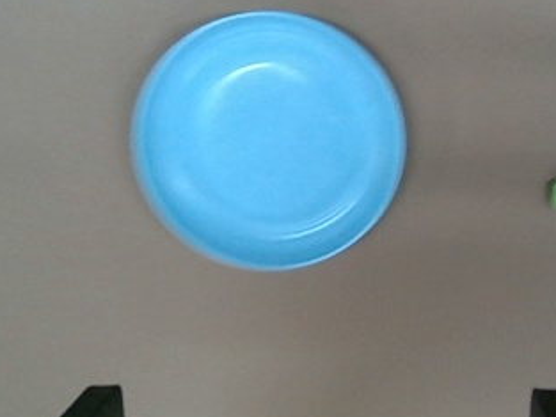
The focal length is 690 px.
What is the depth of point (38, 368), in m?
0.59
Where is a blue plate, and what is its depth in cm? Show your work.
Pixel: (267, 128)
Edges: (134, 141), (405, 141)
Size in the image = 405 - 134 = 271 px
True size ≈ 20.3 cm
Distance from the camera = focal length · true size / size in the image = 690 · 20.3 / 271 = 51.7 cm
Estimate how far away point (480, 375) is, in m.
0.61
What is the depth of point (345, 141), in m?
0.54
